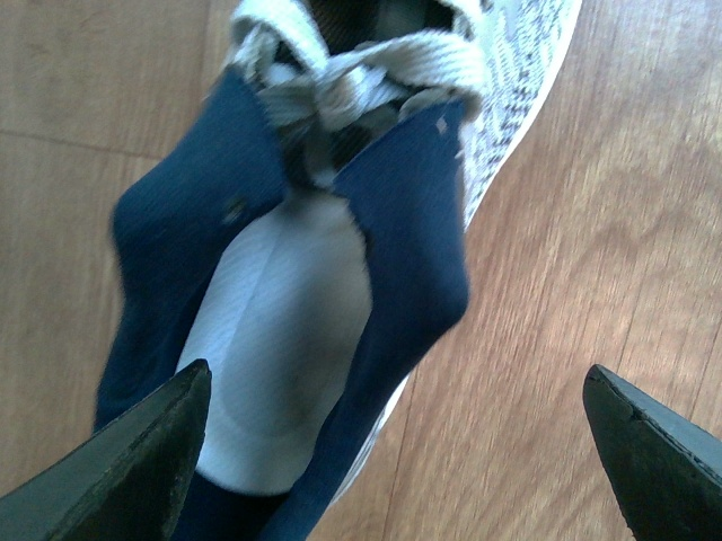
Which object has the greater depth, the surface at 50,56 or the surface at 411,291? Of the surface at 50,56 and the surface at 411,291, the more remote from the camera is the surface at 50,56.
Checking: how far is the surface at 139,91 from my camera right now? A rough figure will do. The distance from the camera to the surface at 139,91 is 7 inches.
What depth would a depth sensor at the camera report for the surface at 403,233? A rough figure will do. Relative to the camera, the surface at 403,233 sits at a depth of 3 inches.
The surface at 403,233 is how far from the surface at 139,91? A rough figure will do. The surface at 139,91 and the surface at 403,233 sit about 6 inches from each other.
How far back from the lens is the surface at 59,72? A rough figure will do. The surface at 59,72 is at a depth of 7 inches.
